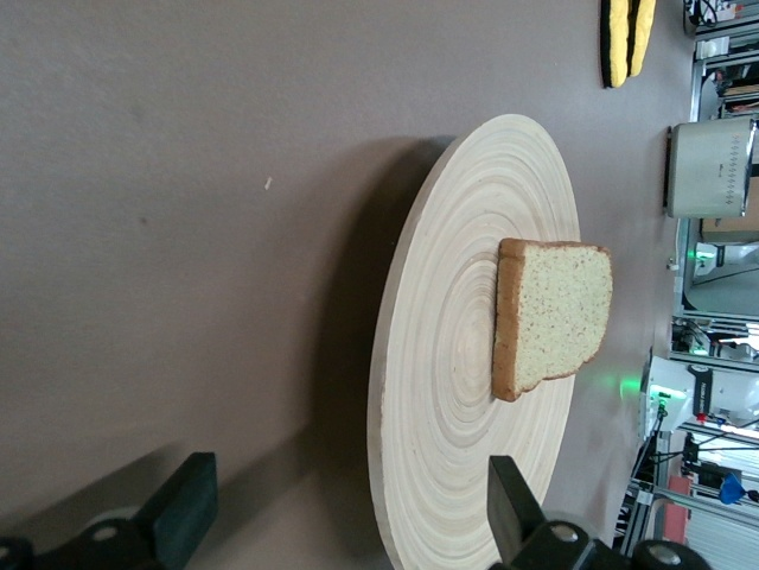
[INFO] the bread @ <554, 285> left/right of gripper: right
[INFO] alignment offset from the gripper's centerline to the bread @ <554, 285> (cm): right: 14, up: 5
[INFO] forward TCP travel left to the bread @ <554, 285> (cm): 18
